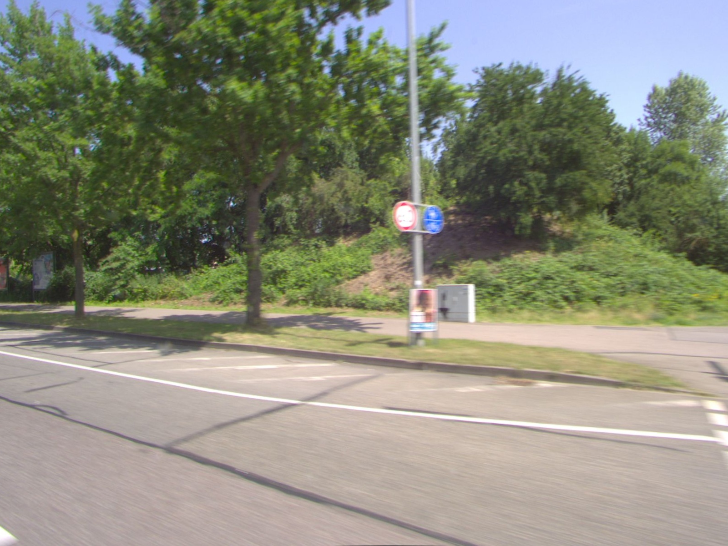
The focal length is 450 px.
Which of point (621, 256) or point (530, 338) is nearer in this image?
point (530, 338)

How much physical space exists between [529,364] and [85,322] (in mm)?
15786

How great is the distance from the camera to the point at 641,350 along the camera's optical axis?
8.77m

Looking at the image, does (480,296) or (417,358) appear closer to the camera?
(417,358)

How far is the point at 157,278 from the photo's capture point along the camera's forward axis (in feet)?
90.1

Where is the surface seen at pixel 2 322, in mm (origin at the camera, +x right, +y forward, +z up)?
(-14641, 18921, -1953)

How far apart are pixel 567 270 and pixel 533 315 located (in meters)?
3.53

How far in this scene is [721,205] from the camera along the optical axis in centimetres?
2423

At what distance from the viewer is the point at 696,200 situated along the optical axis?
2449cm

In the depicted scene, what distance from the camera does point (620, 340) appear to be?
9.90 metres

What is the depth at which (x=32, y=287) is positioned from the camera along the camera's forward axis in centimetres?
3850

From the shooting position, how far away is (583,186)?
63.0 ft

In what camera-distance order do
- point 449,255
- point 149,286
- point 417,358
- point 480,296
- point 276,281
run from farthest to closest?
1. point 149,286
2. point 276,281
3. point 449,255
4. point 480,296
5. point 417,358

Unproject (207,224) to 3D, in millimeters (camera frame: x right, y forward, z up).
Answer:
(-11307, 33159, 3399)

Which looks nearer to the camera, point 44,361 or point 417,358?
point 417,358

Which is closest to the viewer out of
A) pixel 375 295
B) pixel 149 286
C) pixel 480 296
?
pixel 480 296

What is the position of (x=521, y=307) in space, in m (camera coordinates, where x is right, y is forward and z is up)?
(5.64, 15.70, -1.18)

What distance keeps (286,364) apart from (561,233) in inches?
645

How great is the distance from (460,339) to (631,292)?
9677 mm

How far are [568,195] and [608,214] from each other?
16.5 meters

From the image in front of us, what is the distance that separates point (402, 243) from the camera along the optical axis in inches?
881

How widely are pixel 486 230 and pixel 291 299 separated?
32.4 ft

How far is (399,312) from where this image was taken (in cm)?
1649
